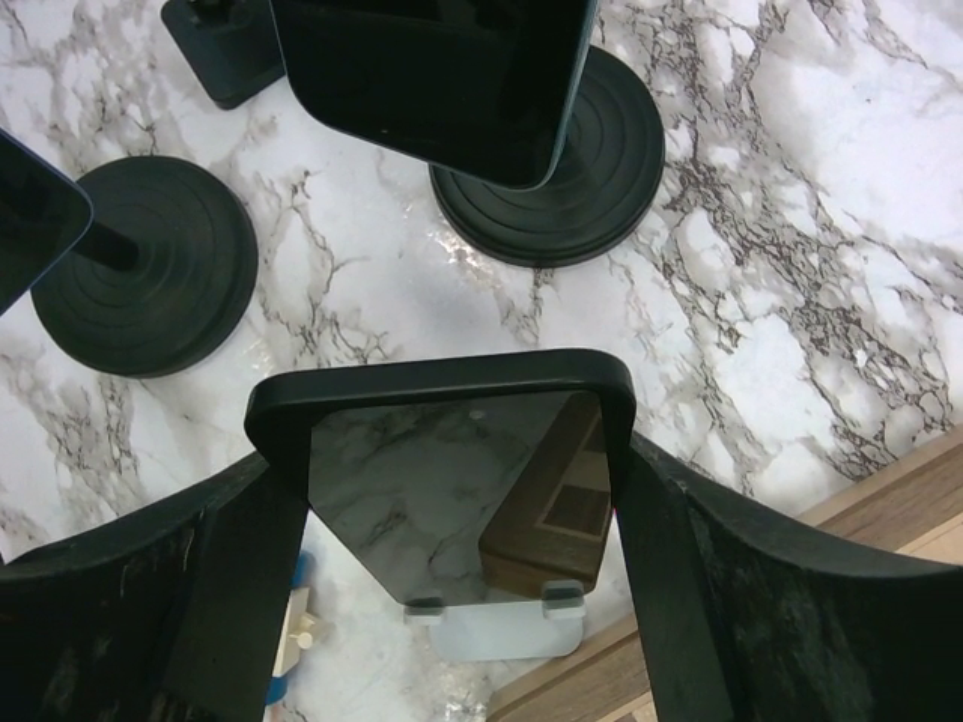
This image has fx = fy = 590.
Which direction and how far sideways to align the fingertips with the phone stand @ (596, 196), in centimetres?
right 5.8
How much more forward travel do the fingers need to be level with the phone stand @ (596, 196), in centimetres? Leave out the unit.
15.0
After going 8.5 cm forward, am I still short of the black phone @ (462, 86)?
No.
